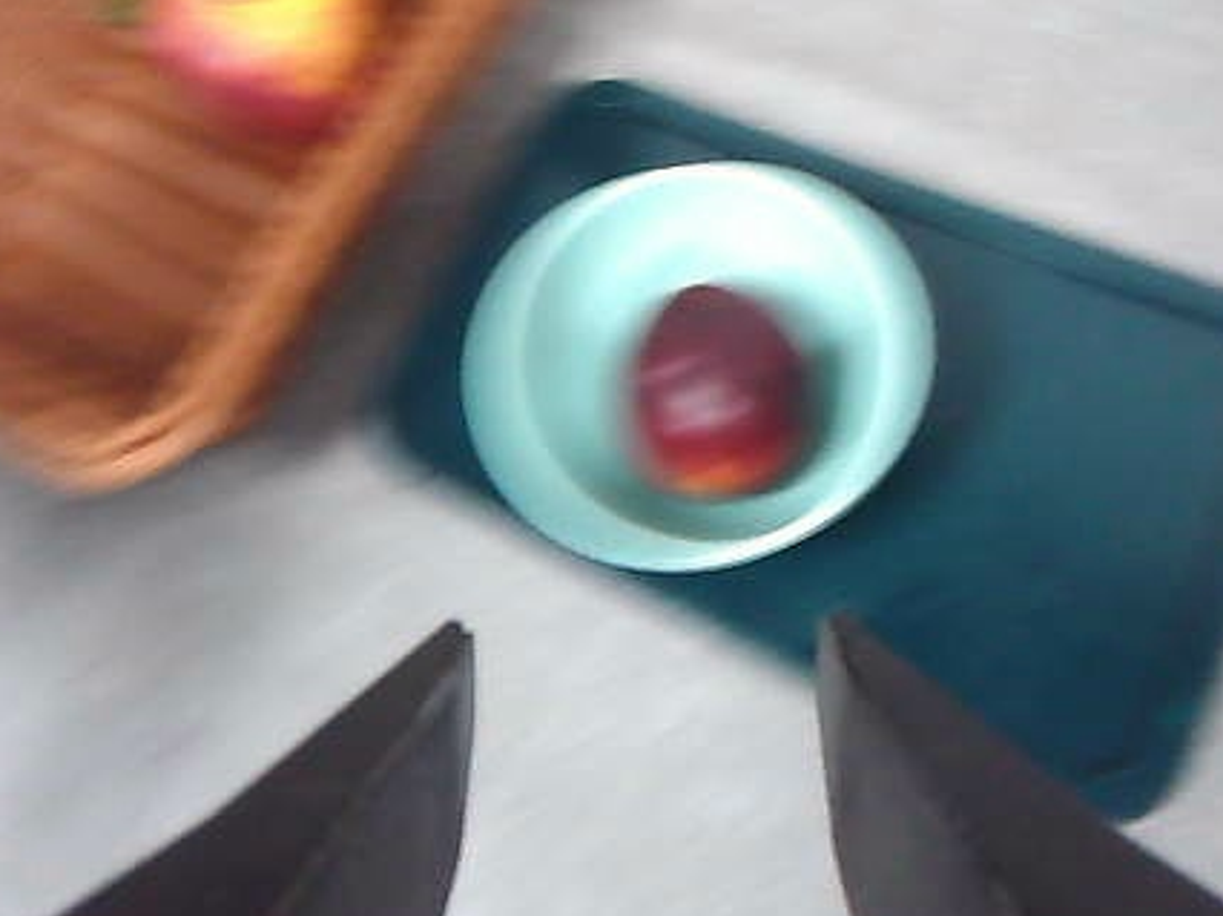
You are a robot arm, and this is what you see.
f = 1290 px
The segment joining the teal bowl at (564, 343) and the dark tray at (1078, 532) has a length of 160 millimetres.
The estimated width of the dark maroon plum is 48 millimetres.
